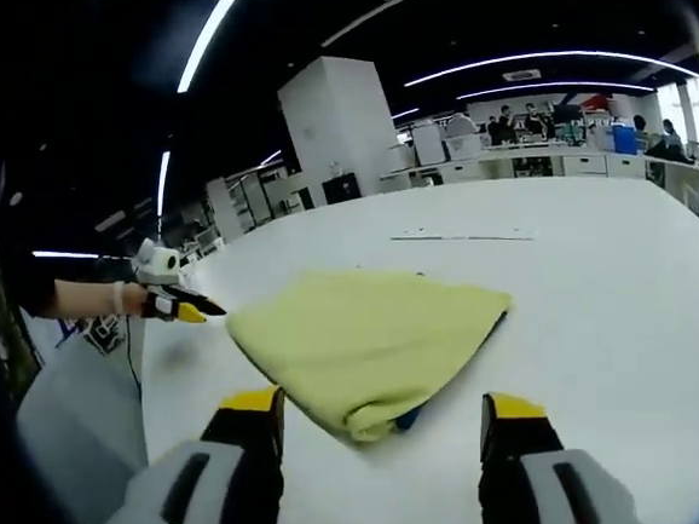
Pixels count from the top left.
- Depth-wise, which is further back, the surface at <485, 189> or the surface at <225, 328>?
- the surface at <485, 189>
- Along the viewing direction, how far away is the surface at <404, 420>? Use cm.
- Somewhere near 14.0 centimetres.
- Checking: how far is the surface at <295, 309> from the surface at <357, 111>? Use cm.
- Somewhere around 294.5 centimetres.
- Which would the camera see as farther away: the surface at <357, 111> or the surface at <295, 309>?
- The surface at <357, 111>.
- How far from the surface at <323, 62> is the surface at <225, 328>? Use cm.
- It's about 309.7 centimetres.
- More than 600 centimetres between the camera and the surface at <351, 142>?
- no
